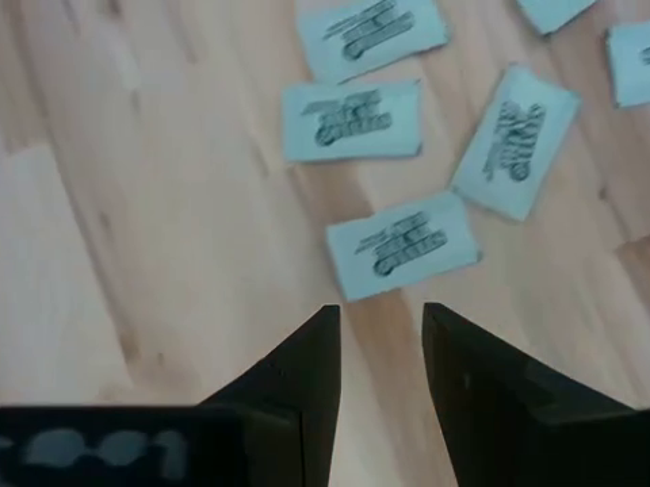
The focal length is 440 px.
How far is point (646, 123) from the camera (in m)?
0.188
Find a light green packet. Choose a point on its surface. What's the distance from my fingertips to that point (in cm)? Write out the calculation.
Where the fingertips would meet: pixel (386, 324), depth ≈ 11.0 cm
Light green packet: pixel (394, 248), depth ≈ 19.4 cm
Ahead = object depth - fingertip depth = 19.4 - 11.0 = 8.4 cm
Right of the fingertips ≈ 1.1 cm
Down from the fingertips ≈ -1.9 cm
Total distance = √(ahead² + right² + down²) = √(8.4² + 1.1² + (-1.9)²) = 8.7 cm
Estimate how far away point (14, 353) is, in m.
0.206
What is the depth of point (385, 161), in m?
0.195
